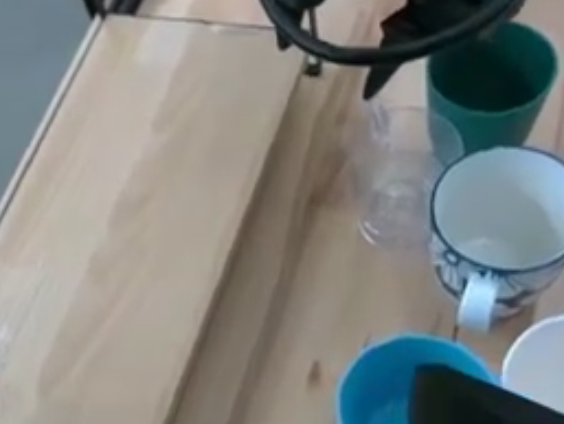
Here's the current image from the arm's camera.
Prompt: Report the depth value at the point at <352, 106>. (Unit: centimeters) Format: JSON
Response: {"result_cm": 63}

Prompt: Taking depth into account, what's the distance between the point at <207, 16> and the point at <196, 172>? (Unit: centimeters) Format: JSON
Response: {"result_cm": 21}

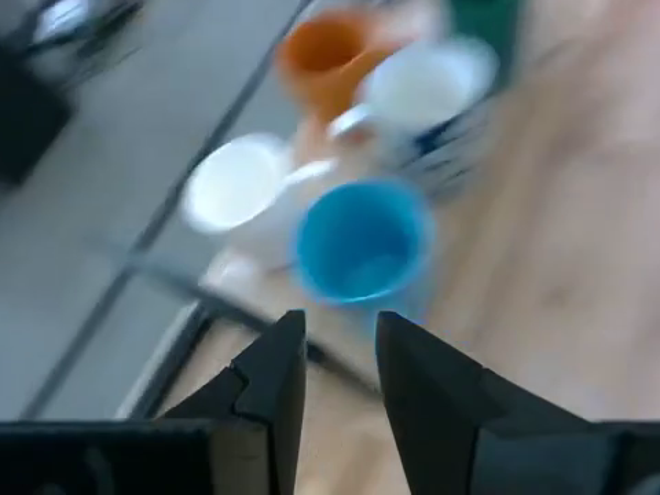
Prompt: Report the depth value at the point at <213, 73>. (Unit: centimeters) Format: JSON
Response: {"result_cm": 204}

Prompt: Taking depth into account, what's the distance between the point at <213, 73> and the point at <637, 94>? (Unit: centimeters) Format: JSON
Response: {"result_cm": 196}

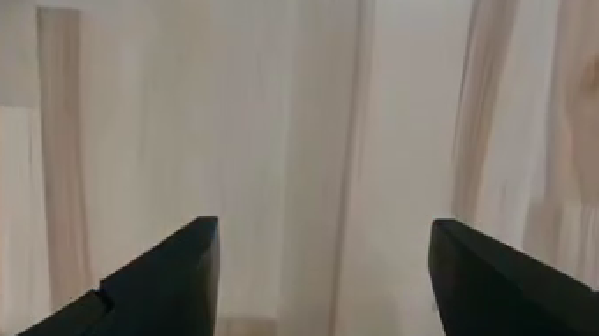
Prompt: Report the depth value at the point at <168, 20>. (Unit: centimeters) Format: JSON
Response: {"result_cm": 28}

Prompt: Taking depth into account, what's the distance between the point at <168, 20> and the point at <340, 210>? (Unit: centimeters) Format: JSON
Response: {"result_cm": 14}

